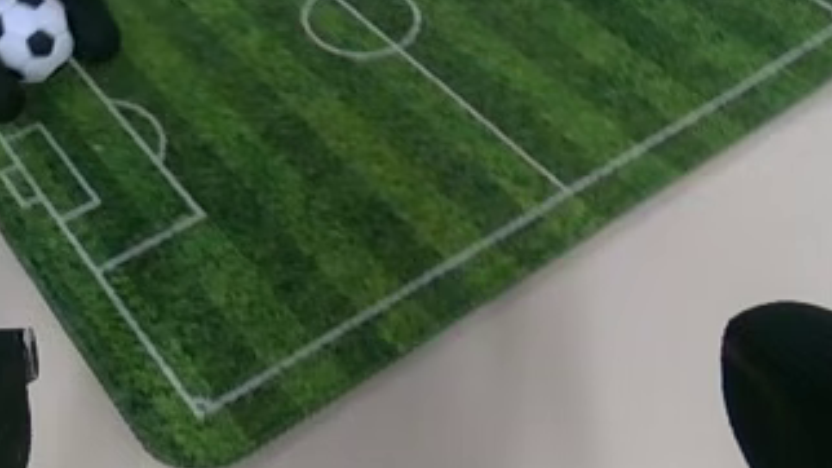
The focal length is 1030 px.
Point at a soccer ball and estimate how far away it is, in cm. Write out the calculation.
Location: (21, 21)
Endpoints: (0, 60), (59, 1)
Span in pixels = √((59 - 0)² + (60 - 1)²) = 83 px
True span ≈ 2.0 cm
Depth = focal length · true span / span in pixels = 1030 · 2.0 / 83 = 24.8 cm
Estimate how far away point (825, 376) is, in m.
0.08
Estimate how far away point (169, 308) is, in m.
0.23
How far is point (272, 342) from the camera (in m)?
0.23
